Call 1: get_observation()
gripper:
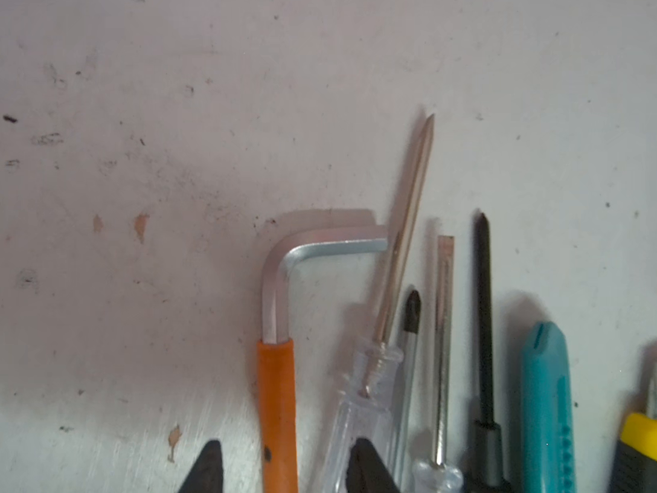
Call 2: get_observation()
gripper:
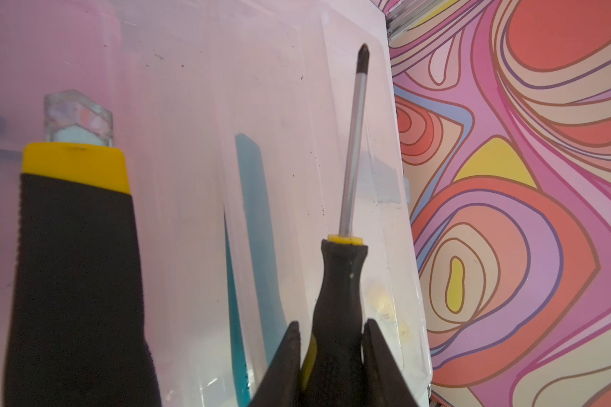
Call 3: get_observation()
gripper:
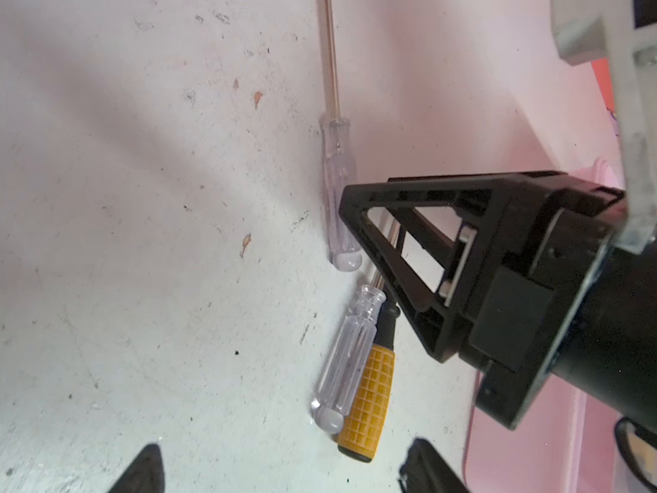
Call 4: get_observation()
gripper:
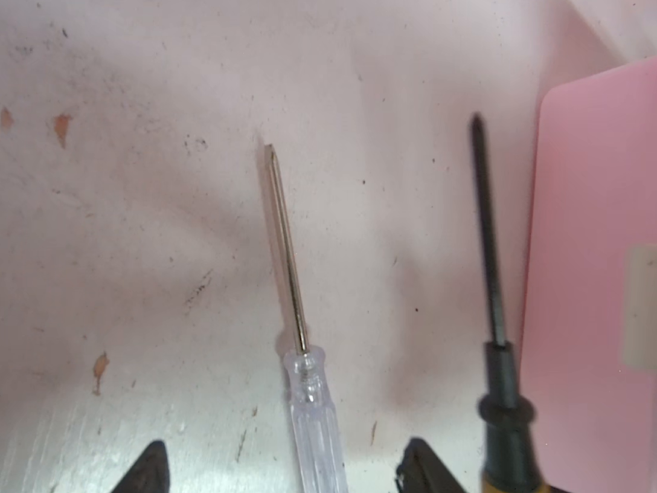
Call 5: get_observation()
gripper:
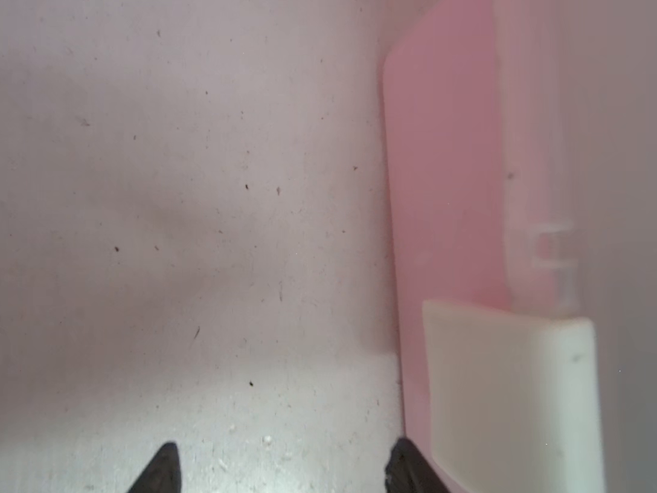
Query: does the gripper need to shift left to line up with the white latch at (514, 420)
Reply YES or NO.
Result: NO
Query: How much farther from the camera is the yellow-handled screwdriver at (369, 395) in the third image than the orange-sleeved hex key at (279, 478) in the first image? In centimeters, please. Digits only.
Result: 9.0
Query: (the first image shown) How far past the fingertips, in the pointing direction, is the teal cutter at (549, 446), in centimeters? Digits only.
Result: 2.4
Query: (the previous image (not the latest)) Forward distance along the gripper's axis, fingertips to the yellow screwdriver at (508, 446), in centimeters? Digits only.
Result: 2.1
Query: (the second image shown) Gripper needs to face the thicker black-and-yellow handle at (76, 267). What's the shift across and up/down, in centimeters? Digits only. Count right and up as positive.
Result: (-9.0, +2.9)
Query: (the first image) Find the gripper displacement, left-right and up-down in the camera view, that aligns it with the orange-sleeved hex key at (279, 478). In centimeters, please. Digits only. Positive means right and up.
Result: (+0.0, -3.0)
